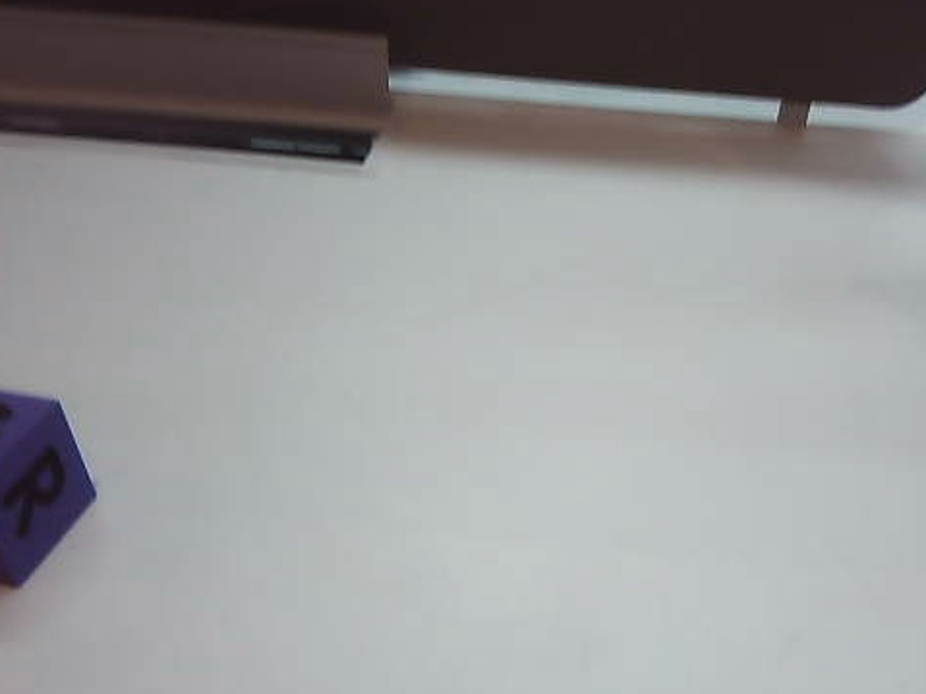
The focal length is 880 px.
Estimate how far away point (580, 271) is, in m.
0.53
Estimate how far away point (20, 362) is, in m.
0.43
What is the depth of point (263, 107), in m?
0.68
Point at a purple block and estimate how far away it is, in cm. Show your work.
Pixel: (16, 488)
Edges: (18, 395), (18, 584)
Span in pixels = 584 − 395 = 189 px
True span ≈ 7.0 cm
Depth = focal length × true span / span in pixels = 880 × 7.0 / 189 = 32.6 cm
